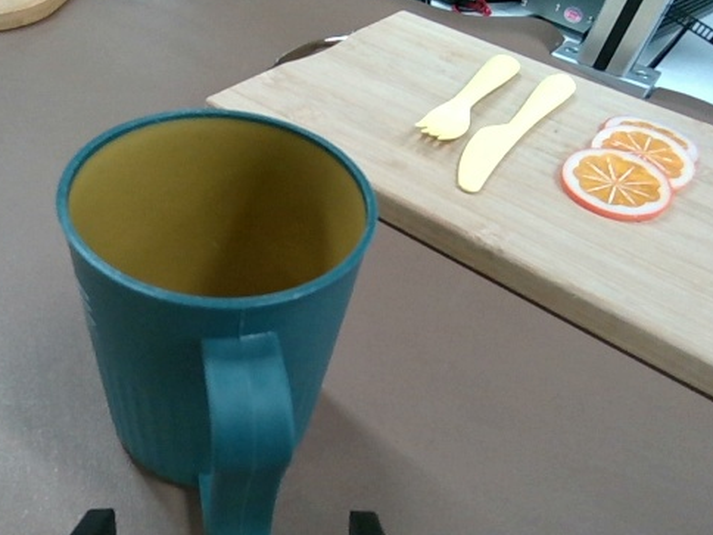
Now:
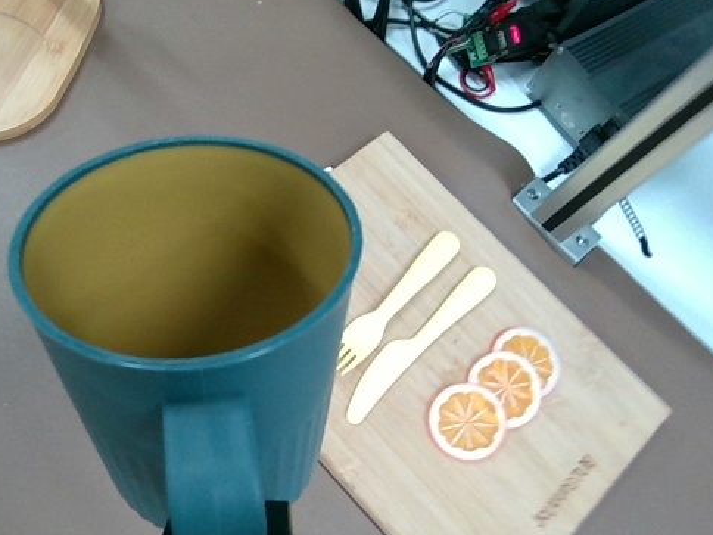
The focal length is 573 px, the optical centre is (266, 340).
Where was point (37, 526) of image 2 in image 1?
[32, 335]
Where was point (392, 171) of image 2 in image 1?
[420, 30]
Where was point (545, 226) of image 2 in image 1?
[596, 67]
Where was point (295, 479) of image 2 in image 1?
moved
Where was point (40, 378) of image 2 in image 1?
[36, 189]
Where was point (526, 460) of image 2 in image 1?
[712, 220]
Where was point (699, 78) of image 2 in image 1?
out of view
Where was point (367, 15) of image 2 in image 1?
out of view
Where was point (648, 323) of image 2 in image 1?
out of view
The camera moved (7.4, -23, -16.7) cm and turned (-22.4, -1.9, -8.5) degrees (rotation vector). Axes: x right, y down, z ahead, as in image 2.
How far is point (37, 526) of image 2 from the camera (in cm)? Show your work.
Same point in image 1: (32, 335)
Lens distortion: small
Without the rotation = (32, 335) rotated by (22.4, 1.9, 8.5) degrees = (54, 63)
Disparity in y = 63 − 526 = -463 px
Pixels from centre = 63 − 340 = -277 px
Depth = (focal length × move down − pixels from centre × move ahead) ÷ disparity = (573 × (-23) − (-277) × (-16.7)) ÷ (-463) = (-13179 − 4625.9) ÷ (-463) = -17804.9 ÷ (-463) = 38.5 cm
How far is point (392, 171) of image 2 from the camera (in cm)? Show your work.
Same point in image 1: (420, 30)
Lens distortion: small
Without the rotation = (420, 30) rotated by (22.4, 1.9, 8.5) degrees = (587, -325)
Disparity in y = -325 − 171 = -496 px
Pixels from centre = -325 − 340 = -665 px
Depth = (focal length × move down − pixels from centre × move ahead) ÷ disparity = (573 × (-23) − (-665) × (-16.7)) ÷ (-496) = (-13179 − 11105.5) ÷ (-496) = -24284.5 ÷ (-496) = 49.0 cm
